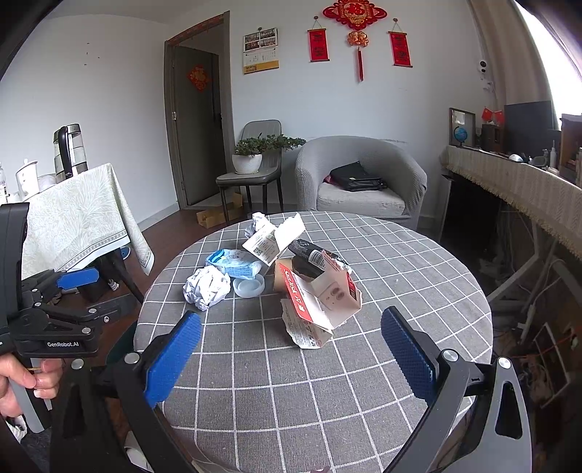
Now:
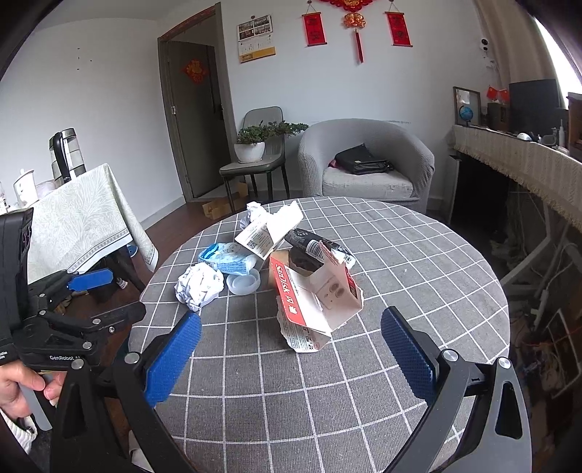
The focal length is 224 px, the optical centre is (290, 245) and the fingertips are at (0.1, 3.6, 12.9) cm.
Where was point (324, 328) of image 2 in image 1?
[328, 326]
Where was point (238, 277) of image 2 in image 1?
[244, 281]
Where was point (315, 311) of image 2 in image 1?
[319, 312]
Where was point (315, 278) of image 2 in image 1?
[317, 284]
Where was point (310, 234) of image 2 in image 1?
[311, 244]
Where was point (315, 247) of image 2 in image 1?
[317, 256]
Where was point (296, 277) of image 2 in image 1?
[300, 281]
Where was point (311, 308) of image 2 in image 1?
[315, 309]
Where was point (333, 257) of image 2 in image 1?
[336, 264]
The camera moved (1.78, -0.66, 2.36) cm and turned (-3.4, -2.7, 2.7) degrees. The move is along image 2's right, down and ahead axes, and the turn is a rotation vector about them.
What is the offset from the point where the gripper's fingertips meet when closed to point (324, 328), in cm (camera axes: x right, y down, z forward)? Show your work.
In image 1: (328, 326)
Lens distortion: small
Corrected for the turn = (328, 326) rotated by (3.4, 2.7, -2.7) degrees = (342, 310)
Shift in x = 342 − 324 = 18 px
Pixels from centre = 342 − 290 = 52 px
Depth = (focal length × move right − pixels from centre × move ahead) ÷ shift = (224 × 1.78 − 52 × 2.36) ÷ 18 = (398.72 − 122.72) ÷ 18 = 276 ÷ 18 = 15.3 cm
Right of the camera ≈ 2.5 cm
Down from the camera ≈ 6.0 cm
Offset = (right, down, depth) − fingertips = (2.5, 6.0, 15.3) − (0.1, 3.6, 12.9) = (2.4, 2.4, 2.4) cm
If I closed now, would that point be between the fingertips? no
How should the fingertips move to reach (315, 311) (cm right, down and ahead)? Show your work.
In image 1: (319, 312)
Lens distortion: small
Corrected for the turn = (319, 312) rotated by (3.4, 2.7, -2.7) degrees = (332, 297)
Shift in x = 332 − 315 = 17 px
Pixels from centre = 332 − 290 = 42 px
Depth = (focal length × move right − pixels from centre × move ahead) ÷ shift = (224 × 1.78 − 42 × 2.36) ÷ 17 = (398.72 − 99.12) ÷ 17 = 299.6 ÷ 17 = 17.6 cm
Right of the camera ≈ 2.1 cm
Down from the camera ≈ 5.4 cm
Offset = (right, down, depth) − fingertips = (2.1, 5.4, 17.6) − (0.1, 3.6, 12.9) = (2.0, 1.8, 4.7) cm
If I closed now, would that point be between the fingertips? no
